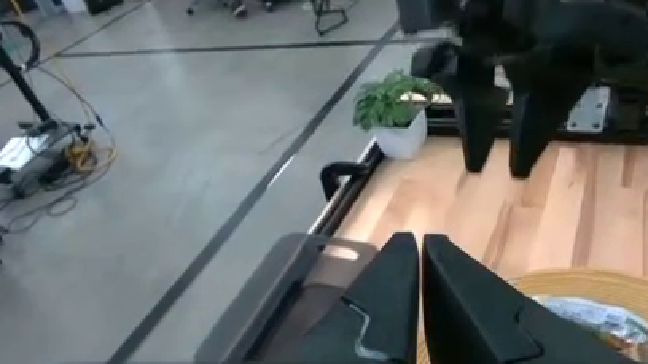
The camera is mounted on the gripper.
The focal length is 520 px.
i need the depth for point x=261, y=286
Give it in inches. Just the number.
24.5
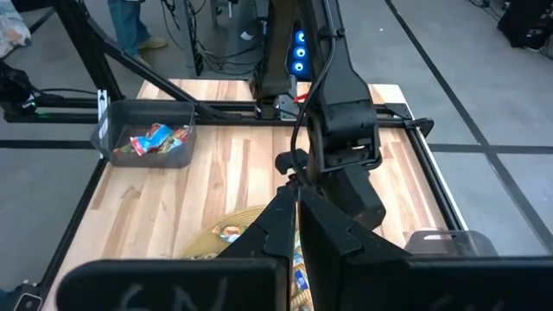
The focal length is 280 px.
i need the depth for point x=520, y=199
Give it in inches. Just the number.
63.4
